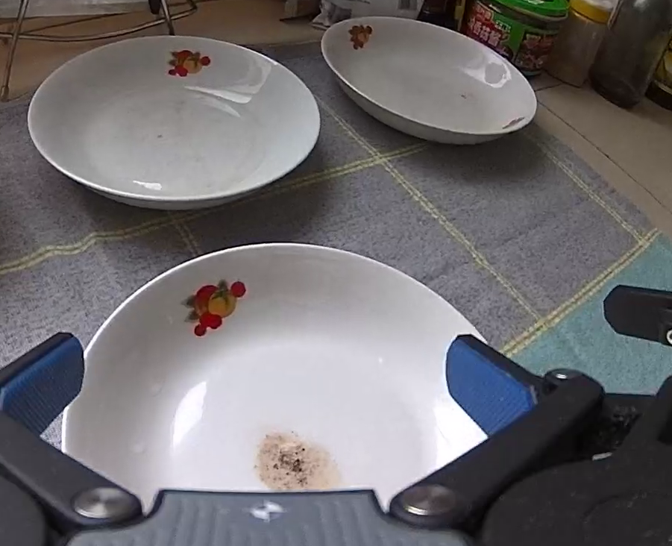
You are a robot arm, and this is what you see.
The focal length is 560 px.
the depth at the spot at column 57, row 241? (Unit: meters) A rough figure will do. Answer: about 0.27 meters
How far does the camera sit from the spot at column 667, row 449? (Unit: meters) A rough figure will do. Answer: about 0.07 meters
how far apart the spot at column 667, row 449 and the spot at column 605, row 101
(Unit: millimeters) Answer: about 580 millimeters
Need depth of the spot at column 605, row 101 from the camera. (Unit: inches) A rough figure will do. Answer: about 21 inches
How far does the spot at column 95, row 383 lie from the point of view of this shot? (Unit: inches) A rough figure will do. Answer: about 8 inches
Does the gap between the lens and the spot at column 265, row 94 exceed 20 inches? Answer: no
